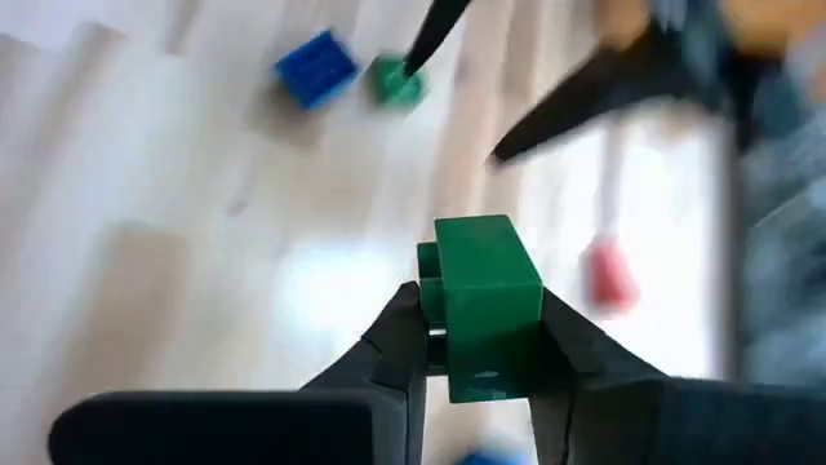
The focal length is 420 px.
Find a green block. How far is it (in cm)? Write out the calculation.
Location: (400, 92)
Edges: (371, 81), (423, 81)
Size in pixels = 423 − 371 = 52 px
True size ≈ 3.7 cm
Depth = focal length × true size / size in pixels = 420 × 3.7 / 52 = 29.9 cm
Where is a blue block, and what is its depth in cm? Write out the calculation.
Location: (316, 70)
Edges: (300, 46), (335, 95)
Size in pixels = √((335 − 300)² + (95 − 46)²) = 60 px
True size ≈ 3.6 cm
Depth = focal length × true size / size in pixels = 420 × 3.6 / 60 = 25.2 cm
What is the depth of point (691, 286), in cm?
45.4
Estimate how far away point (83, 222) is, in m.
0.212
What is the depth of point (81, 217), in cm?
21.2
